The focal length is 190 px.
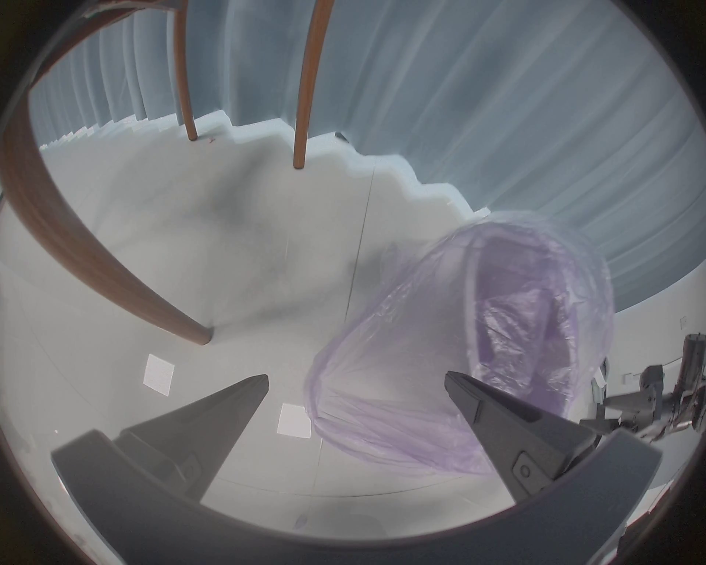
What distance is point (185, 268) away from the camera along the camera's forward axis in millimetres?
271

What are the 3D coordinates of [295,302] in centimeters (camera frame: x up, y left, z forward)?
(-3.3, 9.8, 31.8)

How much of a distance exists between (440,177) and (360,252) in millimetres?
382

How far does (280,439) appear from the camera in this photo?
23.0cm

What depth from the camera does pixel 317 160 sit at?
46.5 cm

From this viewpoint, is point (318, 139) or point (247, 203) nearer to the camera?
point (247, 203)

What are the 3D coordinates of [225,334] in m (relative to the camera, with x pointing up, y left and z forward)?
(-0.081, 0.201, 0.262)

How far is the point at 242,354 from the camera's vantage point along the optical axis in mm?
261

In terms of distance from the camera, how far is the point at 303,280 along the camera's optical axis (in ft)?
1.11

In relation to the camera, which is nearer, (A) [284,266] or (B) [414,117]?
(A) [284,266]

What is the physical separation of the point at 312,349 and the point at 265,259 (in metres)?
0.18

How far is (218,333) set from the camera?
0.849 feet

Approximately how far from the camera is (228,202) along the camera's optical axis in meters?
0.34

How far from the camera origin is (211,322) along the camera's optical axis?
10.24 inches

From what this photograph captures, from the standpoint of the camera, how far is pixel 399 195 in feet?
1.68

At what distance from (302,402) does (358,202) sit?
442 millimetres

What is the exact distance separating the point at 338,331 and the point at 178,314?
0.784 ft

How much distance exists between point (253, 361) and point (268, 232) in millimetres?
236

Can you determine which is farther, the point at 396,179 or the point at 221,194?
the point at 396,179

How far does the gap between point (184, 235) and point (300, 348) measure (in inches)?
12.29

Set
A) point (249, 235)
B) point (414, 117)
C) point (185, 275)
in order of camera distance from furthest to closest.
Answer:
1. point (414, 117)
2. point (249, 235)
3. point (185, 275)

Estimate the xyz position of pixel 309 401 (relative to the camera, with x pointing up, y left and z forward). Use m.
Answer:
(-0.187, 0.068, 0.267)

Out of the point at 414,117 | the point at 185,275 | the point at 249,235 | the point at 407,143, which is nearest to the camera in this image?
the point at 185,275
